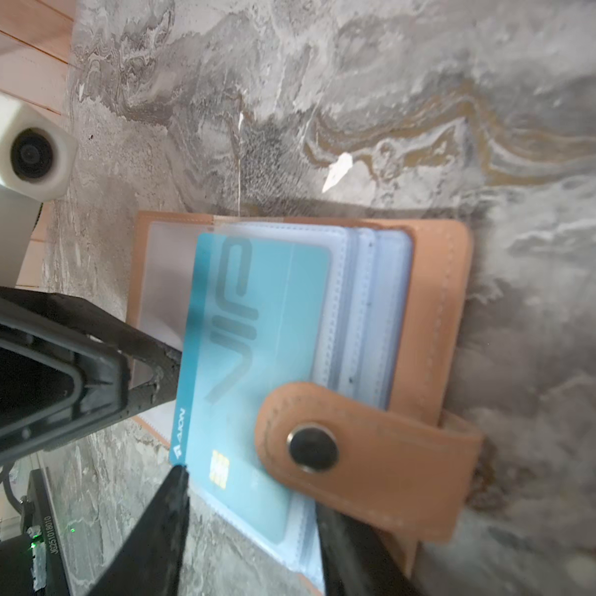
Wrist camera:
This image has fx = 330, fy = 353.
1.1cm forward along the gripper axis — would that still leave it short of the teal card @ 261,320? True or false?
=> true
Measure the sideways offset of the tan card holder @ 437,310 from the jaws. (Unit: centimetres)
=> Best guess: 4.2cm right.
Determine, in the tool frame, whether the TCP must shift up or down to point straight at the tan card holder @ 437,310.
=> It's up.
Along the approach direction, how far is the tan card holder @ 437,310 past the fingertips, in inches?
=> 0.2in forward.
